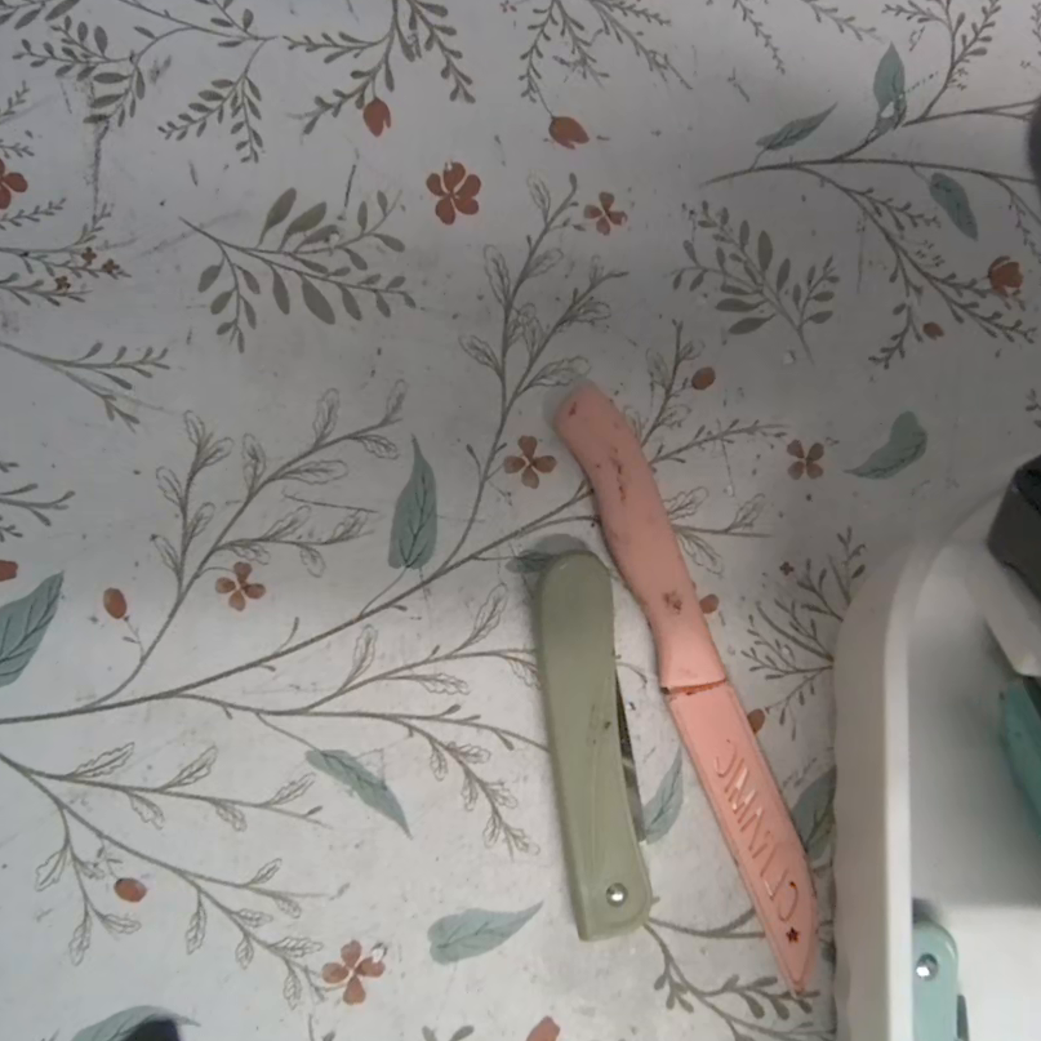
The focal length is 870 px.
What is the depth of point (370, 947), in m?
0.238
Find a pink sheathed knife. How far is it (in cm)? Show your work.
Pixel: (694, 683)
Endpoints: (579, 387), (814, 974)
Span in pixels = sqrt((814 - 579)^2 + (974 - 387)^2) = 632 px
True span ≈ 17.0 cm
Distance from the camera = focal length * true span / span in pixels = 870 * 17.0 / 632 = 23.4 cm
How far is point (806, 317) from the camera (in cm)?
27.0
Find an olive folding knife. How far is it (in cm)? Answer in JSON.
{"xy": [590, 748], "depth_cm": 24.0}
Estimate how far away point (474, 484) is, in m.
0.254
